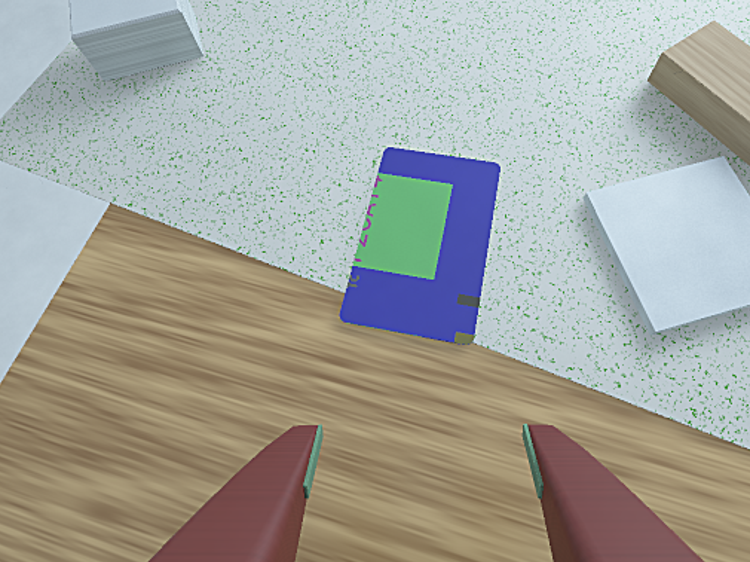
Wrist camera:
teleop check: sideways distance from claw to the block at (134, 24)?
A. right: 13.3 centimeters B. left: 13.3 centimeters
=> B.
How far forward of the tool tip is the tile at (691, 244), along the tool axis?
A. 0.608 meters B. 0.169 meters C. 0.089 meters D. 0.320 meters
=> C.
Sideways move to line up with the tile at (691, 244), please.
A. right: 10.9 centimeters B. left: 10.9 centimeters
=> A.
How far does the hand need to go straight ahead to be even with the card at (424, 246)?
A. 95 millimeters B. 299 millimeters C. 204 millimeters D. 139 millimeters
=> A.
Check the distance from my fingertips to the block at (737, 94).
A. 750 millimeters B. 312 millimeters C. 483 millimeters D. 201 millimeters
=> D.
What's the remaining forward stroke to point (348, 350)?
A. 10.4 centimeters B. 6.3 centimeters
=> B.
